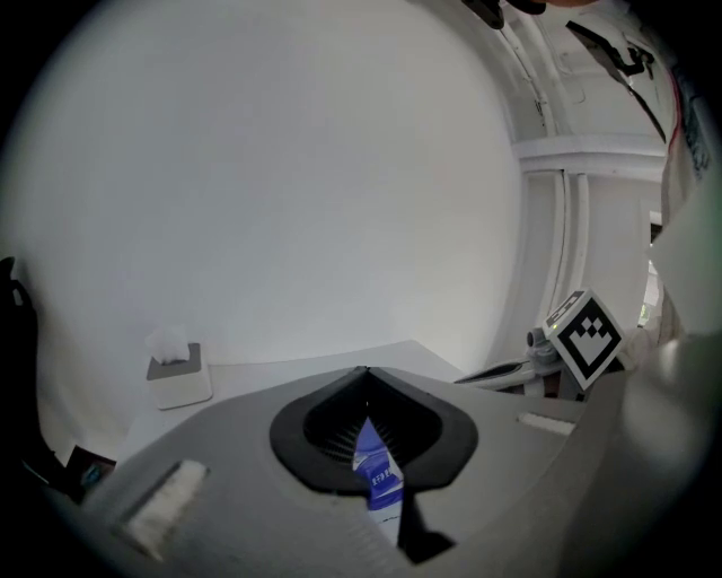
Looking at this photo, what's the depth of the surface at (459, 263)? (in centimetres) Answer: 66.6 cm
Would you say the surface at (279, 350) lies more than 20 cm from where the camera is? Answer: Yes
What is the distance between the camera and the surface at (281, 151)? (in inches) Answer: 11.6 in
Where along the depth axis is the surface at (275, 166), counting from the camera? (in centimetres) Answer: 29.9 cm
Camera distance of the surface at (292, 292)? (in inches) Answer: 15.3 in
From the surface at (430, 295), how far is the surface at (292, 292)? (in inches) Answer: 18.9 in
